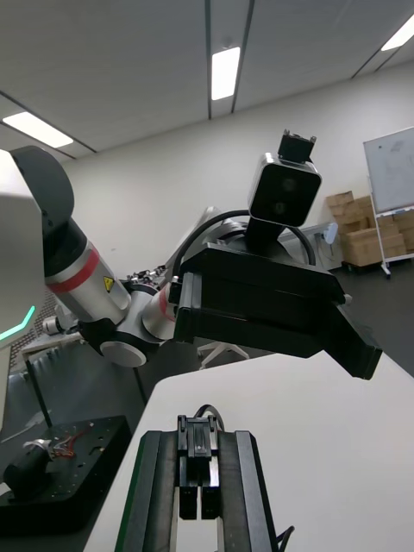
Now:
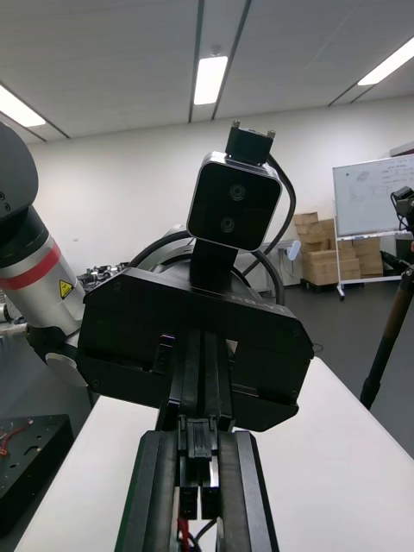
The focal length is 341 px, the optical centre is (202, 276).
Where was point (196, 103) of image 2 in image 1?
[213, 98]
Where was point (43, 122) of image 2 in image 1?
[71, 141]
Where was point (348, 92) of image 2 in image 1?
[371, 60]
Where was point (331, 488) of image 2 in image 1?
[388, 465]
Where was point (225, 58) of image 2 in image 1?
[238, 48]
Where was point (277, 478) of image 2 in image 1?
[331, 458]
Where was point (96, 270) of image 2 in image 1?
[135, 276]
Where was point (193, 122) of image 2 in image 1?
[213, 118]
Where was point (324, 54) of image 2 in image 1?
[341, 25]
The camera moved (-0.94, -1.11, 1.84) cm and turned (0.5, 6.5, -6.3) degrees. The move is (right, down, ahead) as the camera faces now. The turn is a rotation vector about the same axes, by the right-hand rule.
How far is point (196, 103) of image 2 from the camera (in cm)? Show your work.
Same point in image 1: (213, 98)
Lens distortion: small
With the camera's turn undone = (213, 98) rotated by (-0.5, -6.5, 6.3) degrees = (194, 102)
Parallax in x = 194 − 196 = -2 px, too small to triangulate
Depth by eye ≈ 409.8 cm
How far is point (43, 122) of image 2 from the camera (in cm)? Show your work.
Same point in image 1: (71, 141)
Lens distortion: small
With the camera's turn undone = (71, 141) rotated by (-0.5, -6.5, 6.3) degrees = (42, 121)
Parallax in x = 42 − 43 = -1 px, too small to triangulate
Depth by eye ≈ 403.2 cm
